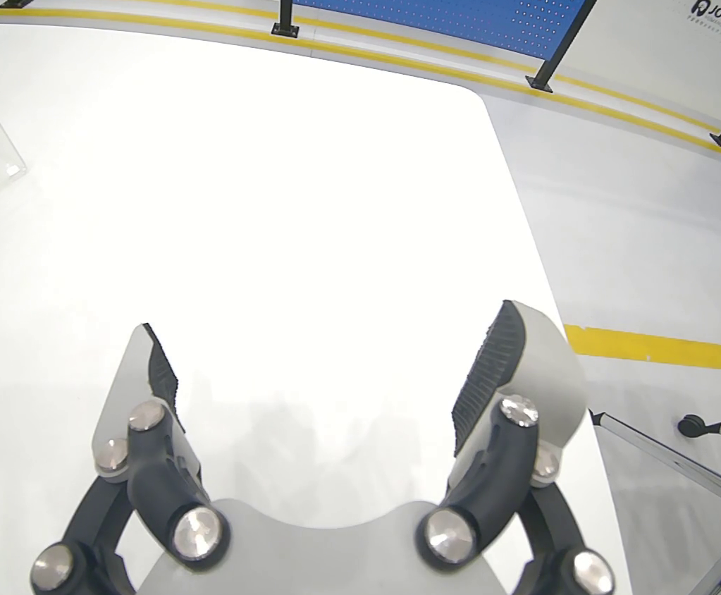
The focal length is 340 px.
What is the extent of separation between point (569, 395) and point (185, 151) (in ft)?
1.024

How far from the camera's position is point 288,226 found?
25.2 centimetres

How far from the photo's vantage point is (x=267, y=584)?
51 mm

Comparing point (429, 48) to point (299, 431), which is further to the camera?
point (429, 48)

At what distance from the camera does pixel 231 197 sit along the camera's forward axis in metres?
0.257

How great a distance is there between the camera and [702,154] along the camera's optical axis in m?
2.052

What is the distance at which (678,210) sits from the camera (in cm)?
165.0

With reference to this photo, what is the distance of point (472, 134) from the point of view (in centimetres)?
36.5

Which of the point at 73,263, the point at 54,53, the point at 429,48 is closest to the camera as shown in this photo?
the point at 73,263

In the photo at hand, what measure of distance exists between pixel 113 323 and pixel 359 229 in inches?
6.88

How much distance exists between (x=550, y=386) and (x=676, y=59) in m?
3.093

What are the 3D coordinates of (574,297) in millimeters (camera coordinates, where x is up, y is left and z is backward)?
(-7, -736, -1212)

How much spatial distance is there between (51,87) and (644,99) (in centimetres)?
310.8

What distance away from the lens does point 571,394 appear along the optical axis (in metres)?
0.082

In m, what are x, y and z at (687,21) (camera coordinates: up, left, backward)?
(1.601, -1.925, -1.800)

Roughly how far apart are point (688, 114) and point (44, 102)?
3.414 m

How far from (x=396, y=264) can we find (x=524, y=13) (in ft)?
7.247

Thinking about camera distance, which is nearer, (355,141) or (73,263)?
(73,263)

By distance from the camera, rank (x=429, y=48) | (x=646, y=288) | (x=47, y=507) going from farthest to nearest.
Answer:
1. (x=429, y=48)
2. (x=646, y=288)
3. (x=47, y=507)

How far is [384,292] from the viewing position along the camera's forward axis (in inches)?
9.31

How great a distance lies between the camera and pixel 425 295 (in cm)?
24.1

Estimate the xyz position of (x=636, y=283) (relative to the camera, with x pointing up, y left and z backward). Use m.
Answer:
(0.050, -1.045, -1.318)

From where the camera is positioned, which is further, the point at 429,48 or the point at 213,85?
the point at 429,48
